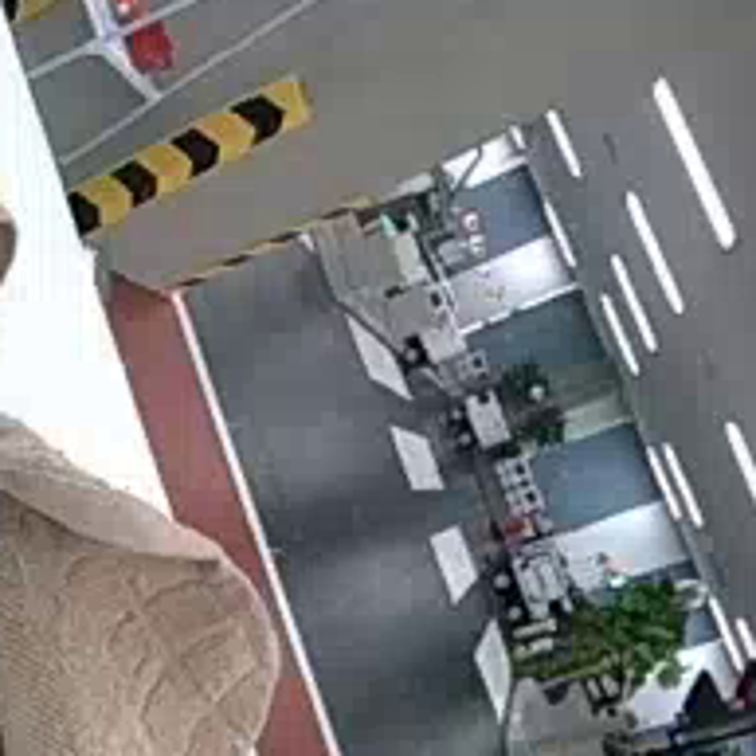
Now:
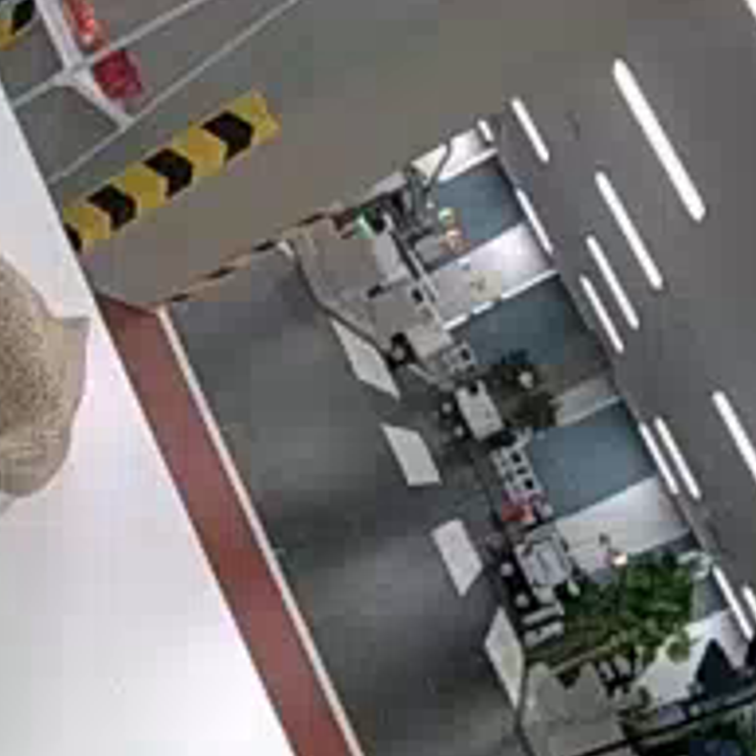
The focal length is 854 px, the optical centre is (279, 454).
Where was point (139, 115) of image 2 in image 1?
[168, 91]
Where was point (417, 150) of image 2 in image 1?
[447, 152]
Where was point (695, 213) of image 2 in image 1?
[725, 241]
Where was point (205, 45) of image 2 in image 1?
[242, 25]
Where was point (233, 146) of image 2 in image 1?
[262, 131]
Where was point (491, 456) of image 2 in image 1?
[495, 466]
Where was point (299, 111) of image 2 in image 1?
[332, 99]
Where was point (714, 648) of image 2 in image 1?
[705, 678]
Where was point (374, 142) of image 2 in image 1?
[405, 139]
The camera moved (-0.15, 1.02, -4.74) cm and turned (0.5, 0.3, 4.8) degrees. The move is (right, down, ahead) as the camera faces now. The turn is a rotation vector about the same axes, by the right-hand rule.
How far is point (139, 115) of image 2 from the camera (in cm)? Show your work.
Match in image 1: (168, 91)
Lens distortion: small
Without the rotation = (168, 91) rotated by (-0.5, -0.3, -4.8) degrees = (134, 110)
Disparity in x = 134 - 139 = -5 px, too small to triangulate
Depth by eye ≈ 220.1 cm
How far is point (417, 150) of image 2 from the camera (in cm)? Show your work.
Match in image 1: (447, 152)
Lens distortion: small
Without the rotation = (447, 152) rotated by (-0.5, -0.3, -4.8) degrees = (416, 148)
Disparity in y = 148 - 150 = -2 px, too small to triangulate
Depth by eye ≈ 275.6 cm
